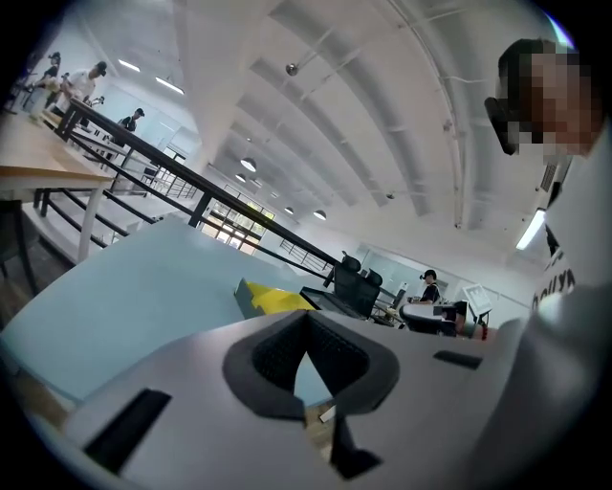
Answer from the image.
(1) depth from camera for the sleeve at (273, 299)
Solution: 45 cm
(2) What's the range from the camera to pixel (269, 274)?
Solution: 72 cm
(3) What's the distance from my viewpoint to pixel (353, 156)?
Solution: 361 cm
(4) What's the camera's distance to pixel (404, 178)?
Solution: 298 cm
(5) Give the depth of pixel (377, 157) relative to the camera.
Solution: 304 cm
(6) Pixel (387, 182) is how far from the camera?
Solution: 364 cm
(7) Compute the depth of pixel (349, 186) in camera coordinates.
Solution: 476 cm
